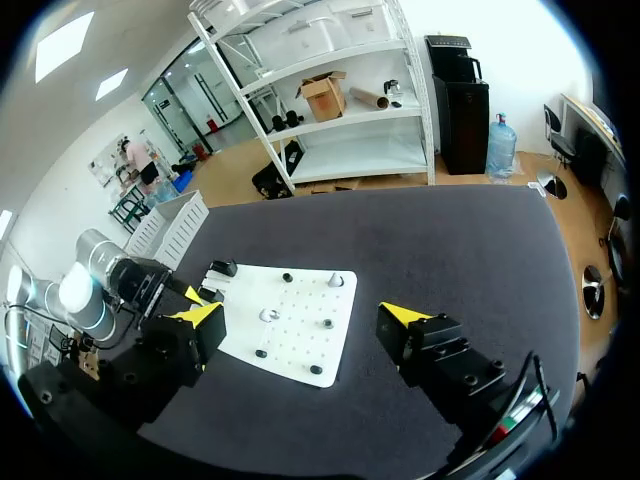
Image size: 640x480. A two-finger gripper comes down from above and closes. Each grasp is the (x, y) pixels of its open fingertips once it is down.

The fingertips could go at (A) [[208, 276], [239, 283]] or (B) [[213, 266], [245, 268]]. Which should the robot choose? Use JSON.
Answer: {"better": "B", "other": "misses"}

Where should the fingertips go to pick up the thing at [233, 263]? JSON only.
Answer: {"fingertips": [[221, 280], [227, 260]]}

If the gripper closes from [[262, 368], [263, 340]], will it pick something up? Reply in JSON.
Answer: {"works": true}

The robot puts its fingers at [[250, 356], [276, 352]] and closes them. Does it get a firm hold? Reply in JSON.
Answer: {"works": true}

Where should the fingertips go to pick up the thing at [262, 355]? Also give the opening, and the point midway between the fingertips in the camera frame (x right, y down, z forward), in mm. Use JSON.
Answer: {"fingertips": [[262, 365], [264, 343]], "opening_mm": 32, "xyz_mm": [-60, 164, 248]}

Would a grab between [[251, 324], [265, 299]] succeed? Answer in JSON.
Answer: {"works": false, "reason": "misses"}

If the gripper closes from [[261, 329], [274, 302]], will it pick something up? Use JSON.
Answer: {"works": true}

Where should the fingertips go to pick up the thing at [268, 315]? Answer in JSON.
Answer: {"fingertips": [[251, 322], [289, 307]]}

